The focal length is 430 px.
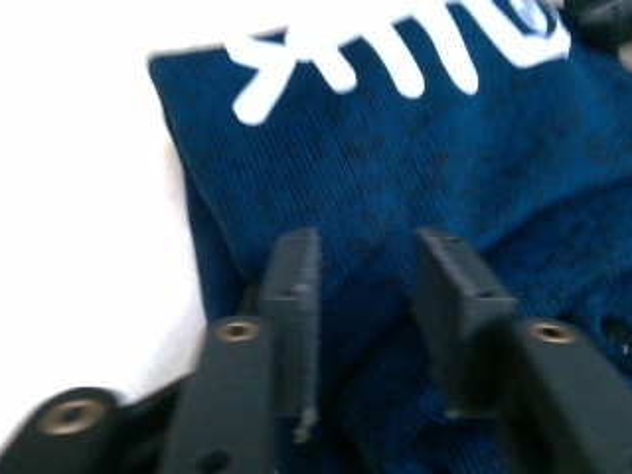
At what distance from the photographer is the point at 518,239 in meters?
0.158

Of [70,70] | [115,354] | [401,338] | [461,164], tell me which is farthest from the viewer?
[70,70]

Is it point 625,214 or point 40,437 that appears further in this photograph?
point 625,214

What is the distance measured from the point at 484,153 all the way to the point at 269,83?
3.47 inches

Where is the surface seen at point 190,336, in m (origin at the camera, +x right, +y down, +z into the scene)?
(-0.042, 0.034, 0.147)

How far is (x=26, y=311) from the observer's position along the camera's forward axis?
5.68 inches

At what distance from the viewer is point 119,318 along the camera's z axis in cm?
14.7

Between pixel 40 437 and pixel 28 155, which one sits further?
pixel 28 155

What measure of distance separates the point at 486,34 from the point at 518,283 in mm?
112

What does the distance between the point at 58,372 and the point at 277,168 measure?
0.315 feet

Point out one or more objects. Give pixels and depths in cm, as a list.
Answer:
- blue cloth (522, 158): 16.8 cm

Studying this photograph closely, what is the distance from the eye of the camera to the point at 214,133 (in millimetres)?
150

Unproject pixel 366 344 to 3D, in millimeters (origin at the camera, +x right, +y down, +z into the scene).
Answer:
(15, 32, 127)

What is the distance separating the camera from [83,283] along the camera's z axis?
0.492 ft

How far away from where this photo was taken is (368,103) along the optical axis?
0.163 metres

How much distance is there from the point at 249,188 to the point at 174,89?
51mm

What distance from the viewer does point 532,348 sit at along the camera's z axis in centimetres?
6.7

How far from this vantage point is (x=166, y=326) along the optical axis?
5.80 inches
